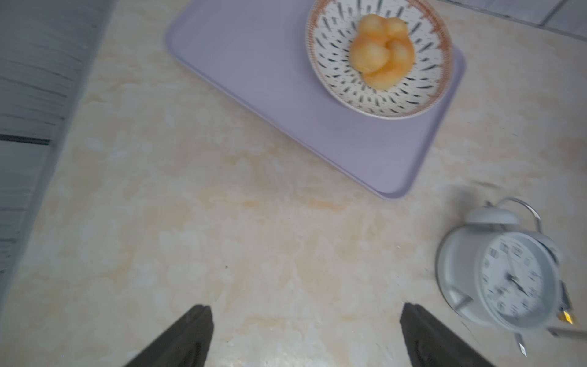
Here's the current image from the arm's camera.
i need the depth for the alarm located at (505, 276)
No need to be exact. Close to 23 centimeters.
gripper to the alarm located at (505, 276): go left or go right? The alarm located at (505, 276)? right.
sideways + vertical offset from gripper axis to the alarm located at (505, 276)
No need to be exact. Move the gripper 23 centimeters right and 9 centimeters down.
